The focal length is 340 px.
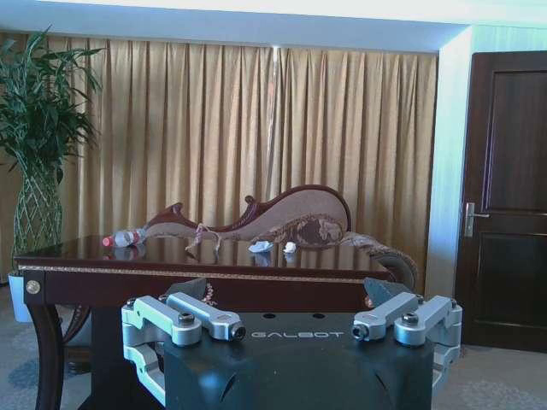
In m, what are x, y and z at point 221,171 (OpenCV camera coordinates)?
(-0.457, -0.338, 3.185)

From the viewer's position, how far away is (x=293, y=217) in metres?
2.567

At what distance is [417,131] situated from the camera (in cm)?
321.1

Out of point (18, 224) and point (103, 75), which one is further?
point (103, 75)

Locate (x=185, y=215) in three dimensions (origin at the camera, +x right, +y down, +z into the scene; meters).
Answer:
(-0.796, 0.085, 3.170)

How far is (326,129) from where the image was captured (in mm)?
3203

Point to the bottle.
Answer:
[124,238]

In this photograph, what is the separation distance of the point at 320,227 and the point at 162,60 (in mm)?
2145

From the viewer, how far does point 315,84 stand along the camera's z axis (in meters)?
3.163

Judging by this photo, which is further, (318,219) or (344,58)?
(344,58)

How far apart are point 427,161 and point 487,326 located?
1556mm

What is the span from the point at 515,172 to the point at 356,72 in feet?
5.345

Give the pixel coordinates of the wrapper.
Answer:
(199,231)

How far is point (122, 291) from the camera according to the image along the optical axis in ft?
3.443

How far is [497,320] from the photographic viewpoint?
227.1 centimetres

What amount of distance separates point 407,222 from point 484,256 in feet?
3.259

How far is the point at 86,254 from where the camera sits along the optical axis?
112.5cm

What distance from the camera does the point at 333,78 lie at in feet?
10.381
